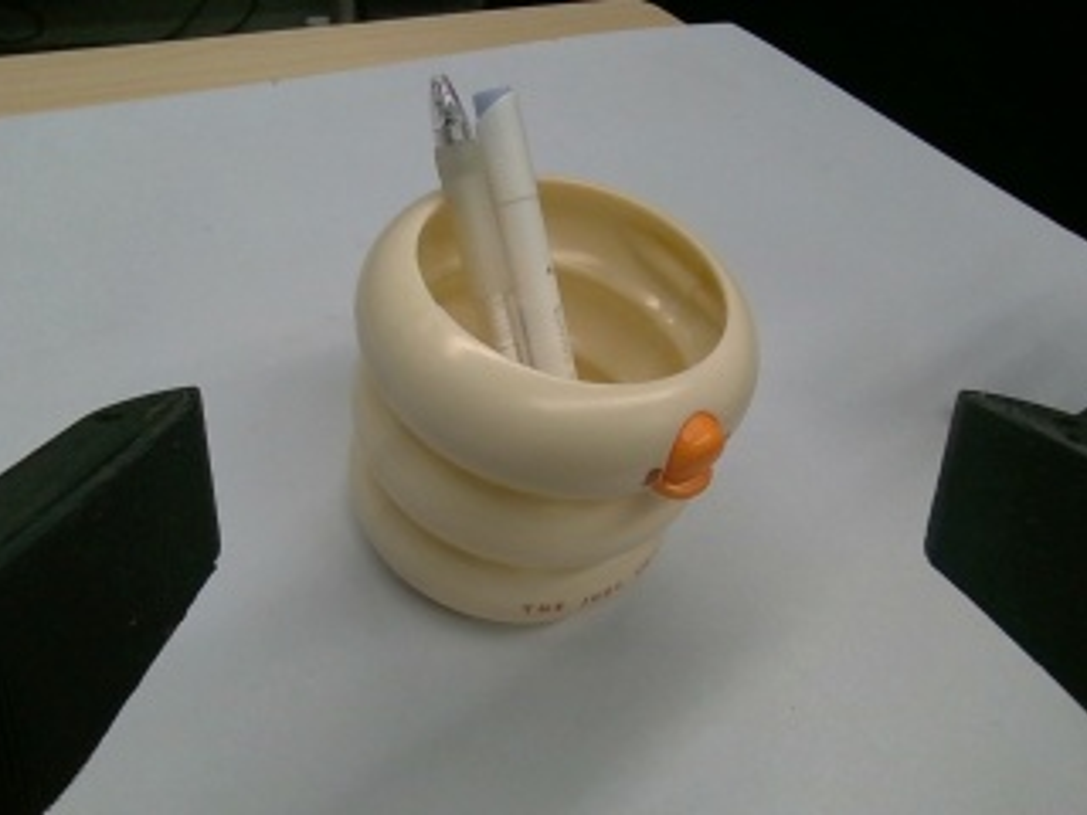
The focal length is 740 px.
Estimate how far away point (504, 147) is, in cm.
18.8
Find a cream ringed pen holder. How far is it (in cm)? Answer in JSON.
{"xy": [551, 409], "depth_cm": 15.4}
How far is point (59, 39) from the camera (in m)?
1.62
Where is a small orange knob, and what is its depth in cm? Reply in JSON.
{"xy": [687, 456], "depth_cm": 16.1}
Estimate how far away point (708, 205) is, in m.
0.40
